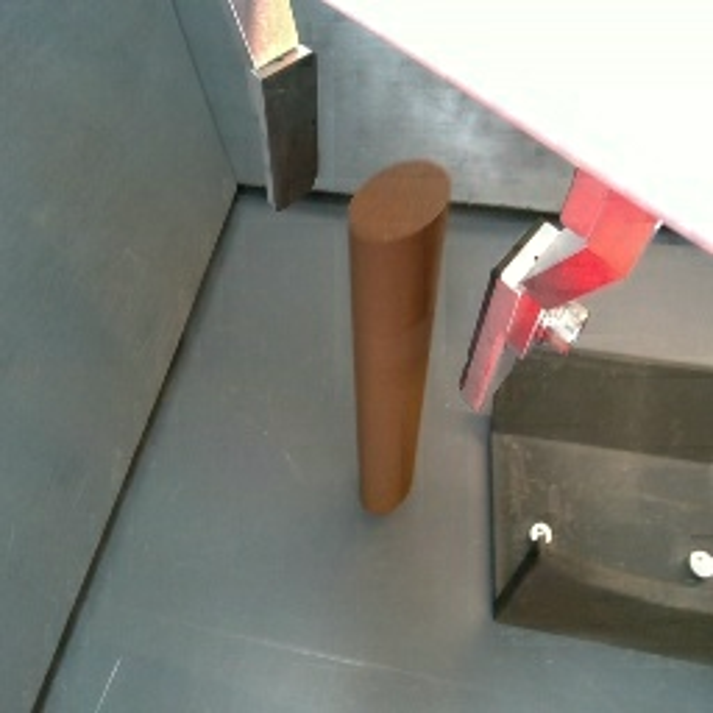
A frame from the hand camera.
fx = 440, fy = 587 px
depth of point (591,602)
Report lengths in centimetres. ~17.3 cm.
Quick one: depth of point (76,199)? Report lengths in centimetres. ~26.3 cm.
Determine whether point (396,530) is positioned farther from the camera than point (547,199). No.
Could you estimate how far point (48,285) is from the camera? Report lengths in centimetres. ~24.2 cm.
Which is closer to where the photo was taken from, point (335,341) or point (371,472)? Point (371,472).
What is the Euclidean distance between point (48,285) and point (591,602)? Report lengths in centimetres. ~29.4 cm.
